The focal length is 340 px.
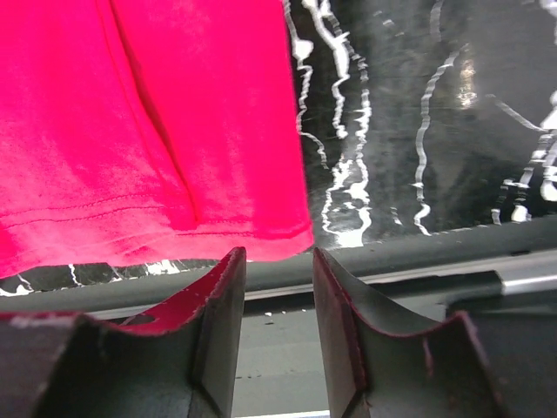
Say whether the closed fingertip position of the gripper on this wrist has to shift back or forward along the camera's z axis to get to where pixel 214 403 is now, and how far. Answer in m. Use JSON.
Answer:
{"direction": "back", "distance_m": 0.065}

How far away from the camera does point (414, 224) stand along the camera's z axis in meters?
0.176

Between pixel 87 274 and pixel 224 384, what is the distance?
14.4cm

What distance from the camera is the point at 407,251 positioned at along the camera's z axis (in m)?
0.205

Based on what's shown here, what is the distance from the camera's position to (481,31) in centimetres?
12.7

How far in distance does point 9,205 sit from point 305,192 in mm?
147

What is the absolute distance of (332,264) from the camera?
122 millimetres

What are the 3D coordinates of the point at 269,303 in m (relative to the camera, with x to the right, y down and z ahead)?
(-0.008, 0.058, 0.216)

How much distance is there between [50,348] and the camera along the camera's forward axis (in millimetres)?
32

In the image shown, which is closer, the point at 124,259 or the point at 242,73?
the point at 242,73

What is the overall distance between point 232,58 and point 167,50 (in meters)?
0.025

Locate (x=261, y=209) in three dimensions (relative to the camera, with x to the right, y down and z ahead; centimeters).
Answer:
(-1.0, -0.2, 16.5)

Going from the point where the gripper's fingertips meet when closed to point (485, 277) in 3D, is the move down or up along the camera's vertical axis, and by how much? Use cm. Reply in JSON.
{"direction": "down", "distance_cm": 1.9}

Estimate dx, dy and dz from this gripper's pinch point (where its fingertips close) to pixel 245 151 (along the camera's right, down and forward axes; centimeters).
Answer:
(-1.4, -4.6, 0.1)

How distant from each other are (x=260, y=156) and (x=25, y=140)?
0.105 m

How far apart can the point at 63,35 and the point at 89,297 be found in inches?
6.17

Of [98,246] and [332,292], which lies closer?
[332,292]

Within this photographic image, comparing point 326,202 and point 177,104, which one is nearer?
point 177,104

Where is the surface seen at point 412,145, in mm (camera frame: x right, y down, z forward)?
(58, -30, 153)

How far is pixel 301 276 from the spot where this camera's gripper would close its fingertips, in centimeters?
6.5

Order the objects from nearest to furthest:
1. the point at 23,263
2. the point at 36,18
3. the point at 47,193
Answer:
the point at 36,18 < the point at 47,193 < the point at 23,263

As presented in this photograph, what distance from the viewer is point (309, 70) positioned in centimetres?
13.6

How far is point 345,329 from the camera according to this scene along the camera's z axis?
78 millimetres

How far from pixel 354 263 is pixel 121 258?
0.133 m

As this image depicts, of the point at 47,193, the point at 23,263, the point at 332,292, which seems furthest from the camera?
the point at 23,263

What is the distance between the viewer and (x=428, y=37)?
0.421 feet

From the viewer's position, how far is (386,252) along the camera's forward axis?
0.206m
